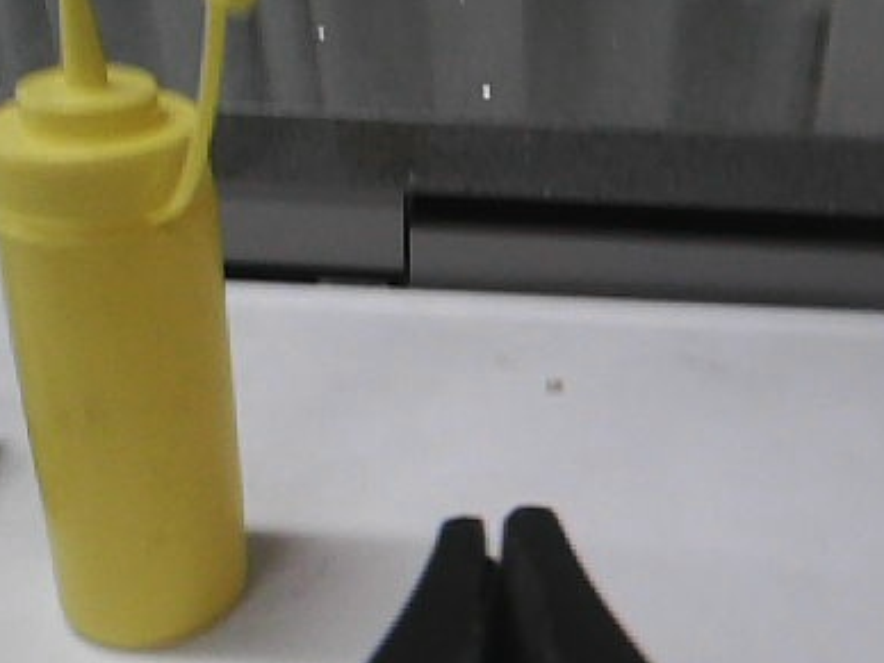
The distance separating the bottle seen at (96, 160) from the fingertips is 22.2 cm.
